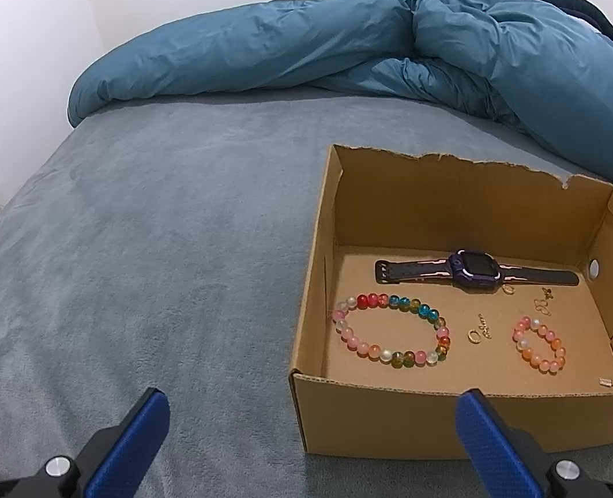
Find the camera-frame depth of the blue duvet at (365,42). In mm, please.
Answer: 629
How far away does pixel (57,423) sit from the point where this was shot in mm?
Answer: 213
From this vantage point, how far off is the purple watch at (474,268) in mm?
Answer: 304
